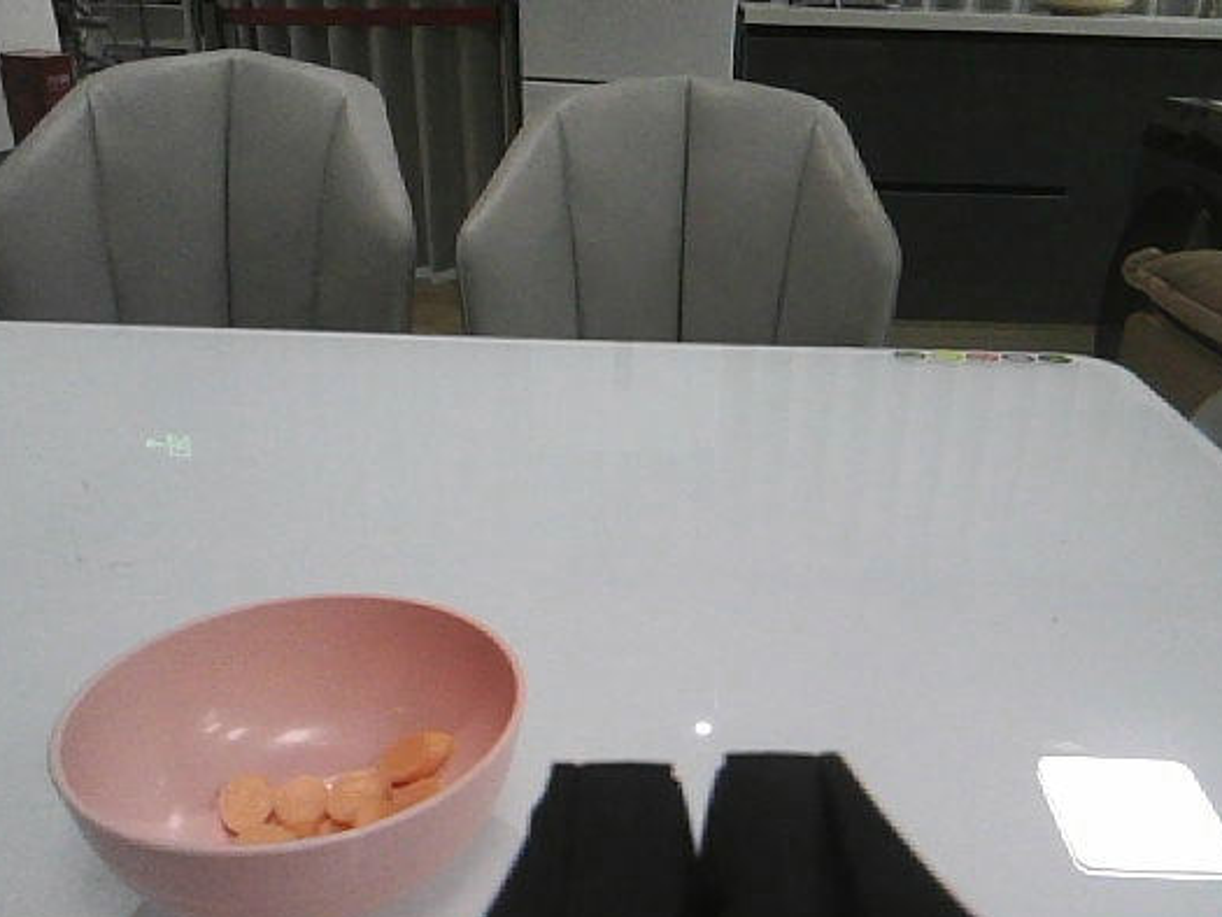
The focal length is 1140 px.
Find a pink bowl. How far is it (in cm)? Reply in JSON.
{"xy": [301, 685], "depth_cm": 40.2}
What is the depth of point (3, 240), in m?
1.238
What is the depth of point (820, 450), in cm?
71.2
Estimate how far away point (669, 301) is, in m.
1.336
